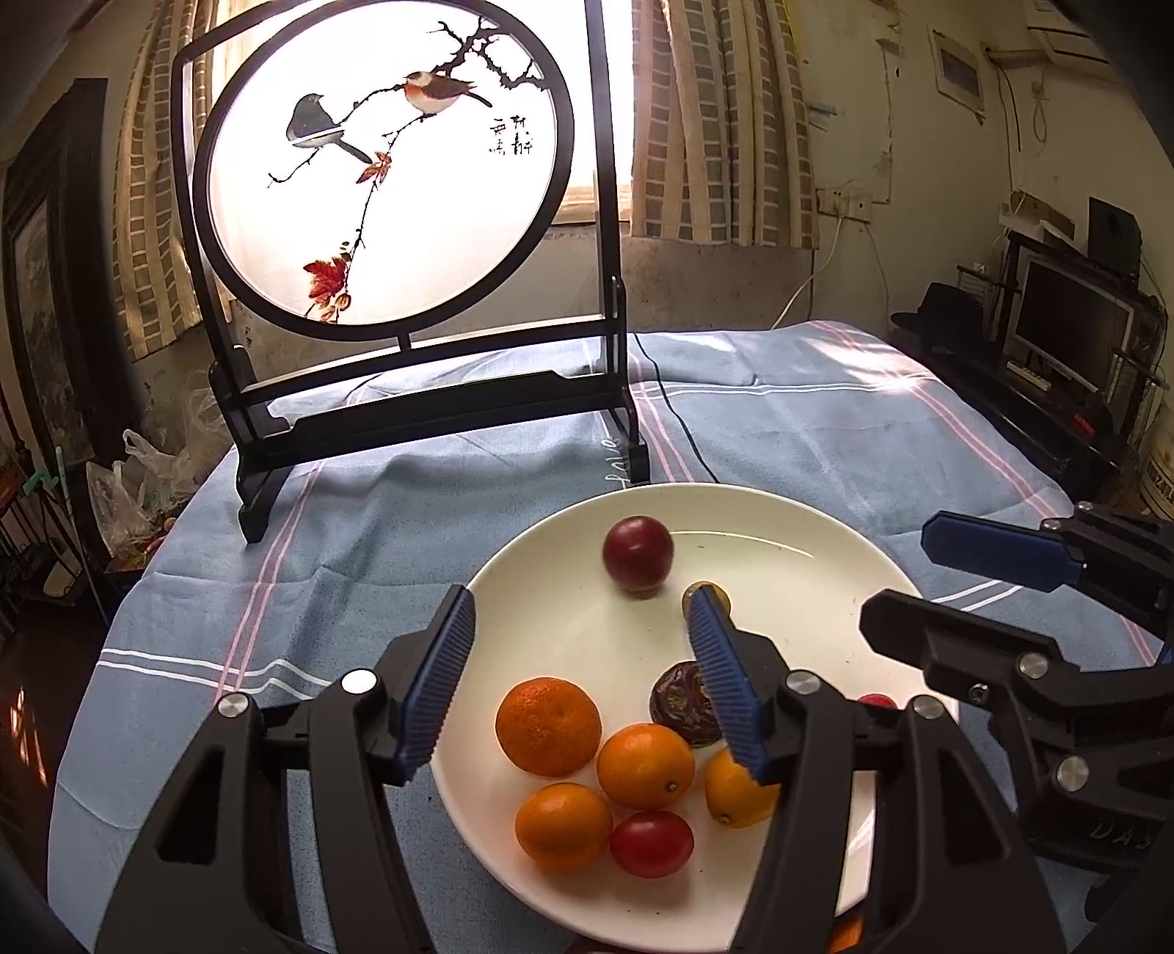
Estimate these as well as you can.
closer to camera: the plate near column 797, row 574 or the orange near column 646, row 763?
orange
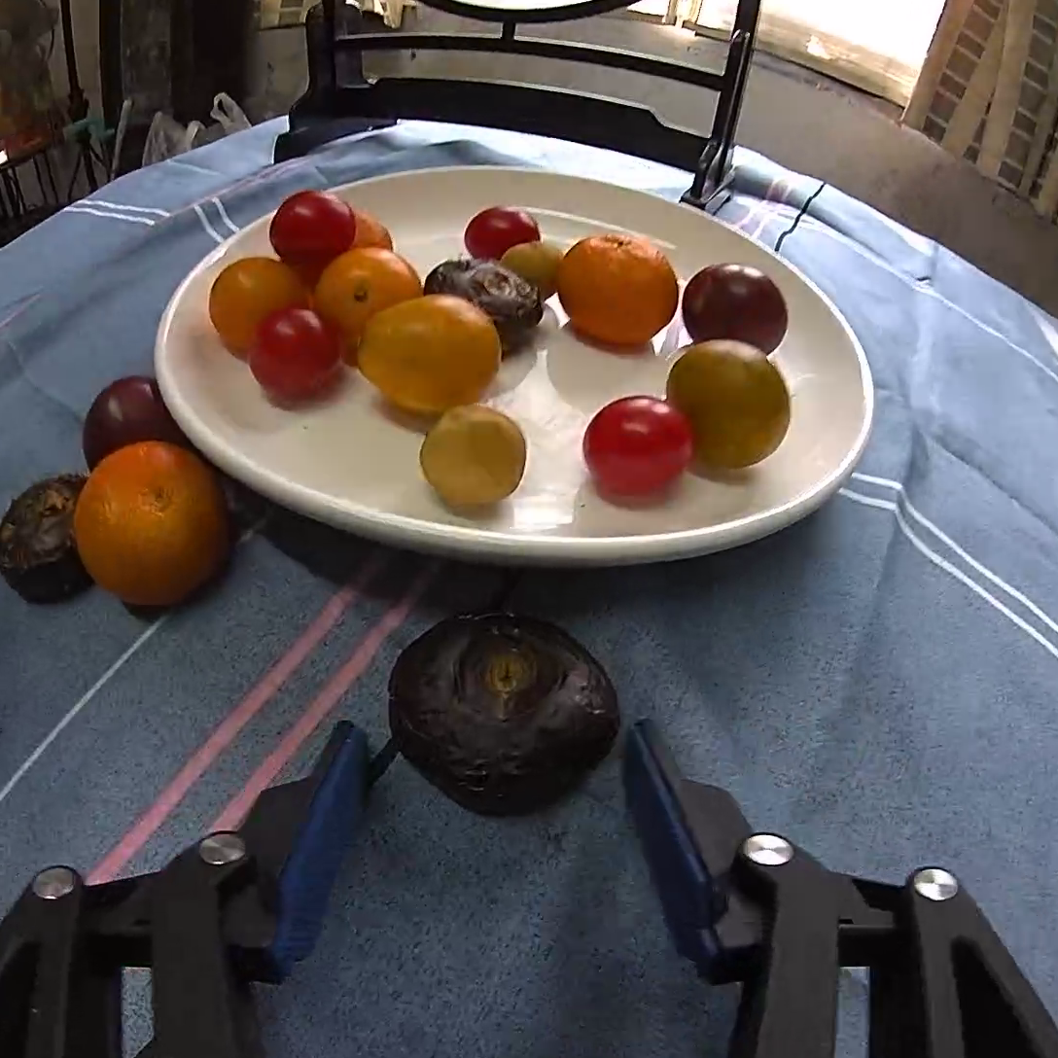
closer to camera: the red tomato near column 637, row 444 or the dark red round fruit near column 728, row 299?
red tomato
